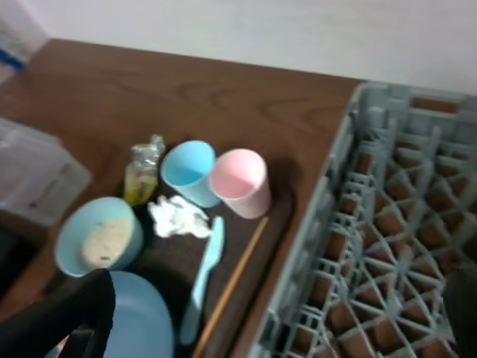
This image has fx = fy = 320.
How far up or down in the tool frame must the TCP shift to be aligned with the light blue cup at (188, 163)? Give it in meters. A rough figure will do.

The up/down move of the end effector in its own frame that lines it up with the light blue cup at (188, 163) is 0.11 m down.

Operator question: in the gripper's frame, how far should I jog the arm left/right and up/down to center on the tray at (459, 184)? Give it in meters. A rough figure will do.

Aligning the claw with the tray at (459, 184) in the tool frame takes 0.24 m to the right and 0.12 m down.

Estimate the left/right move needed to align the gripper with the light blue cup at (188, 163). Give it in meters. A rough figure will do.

For the light blue cup at (188, 163): 0.14 m to the left.

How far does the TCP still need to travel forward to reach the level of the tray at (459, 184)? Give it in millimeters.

Roughly 317 mm ahead of the tips.

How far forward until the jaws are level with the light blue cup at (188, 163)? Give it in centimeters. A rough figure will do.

36 cm.

